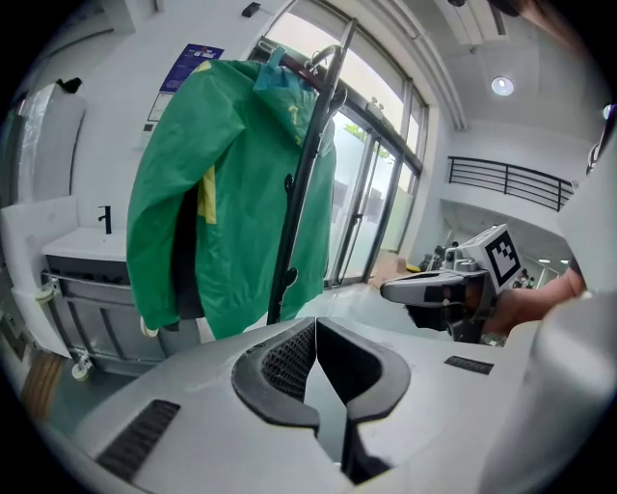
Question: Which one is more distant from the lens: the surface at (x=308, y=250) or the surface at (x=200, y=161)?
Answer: The surface at (x=308, y=250) sits farther back.

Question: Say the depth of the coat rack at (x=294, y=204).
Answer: The coat rack at (x=294, y=204) sits about 22.6 cm away.

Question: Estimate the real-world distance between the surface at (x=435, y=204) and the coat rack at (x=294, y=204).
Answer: ~390.0 cm

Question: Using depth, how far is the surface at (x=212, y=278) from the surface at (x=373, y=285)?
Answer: ~284.2 cm

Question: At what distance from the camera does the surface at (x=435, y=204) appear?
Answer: Its depth is about 269.0 cm.

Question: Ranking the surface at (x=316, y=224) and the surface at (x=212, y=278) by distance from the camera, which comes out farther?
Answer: the surface at (x=316, y=224)

